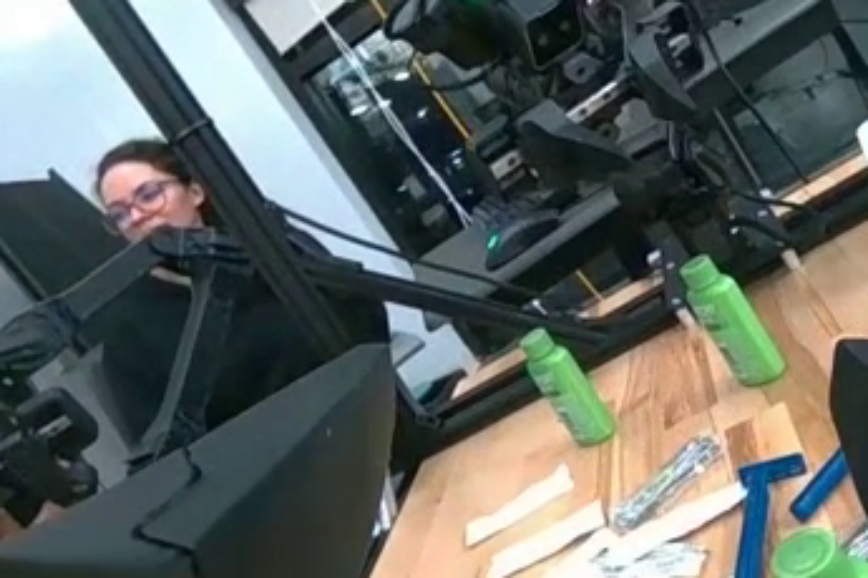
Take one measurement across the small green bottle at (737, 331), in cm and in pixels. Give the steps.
Physical size ≈ 10.0 cm
Opposite edges: (690, 260), (769, 379)
Size in pixels = √((769 − 690)² + (379 − 260)²) = 143 px
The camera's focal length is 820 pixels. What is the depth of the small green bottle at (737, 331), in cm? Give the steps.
Depth = focal length × physical size / size in pixels = 820 × 10.0 / 143 = 57.3 cm
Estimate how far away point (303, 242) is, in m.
0.79
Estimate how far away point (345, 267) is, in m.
0.79
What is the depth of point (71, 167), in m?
2.96
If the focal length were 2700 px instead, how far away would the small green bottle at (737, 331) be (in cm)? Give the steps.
Depth = focal length × physical size / size in pixels = 2700 × 10.0 / 143 = 188.8 cm
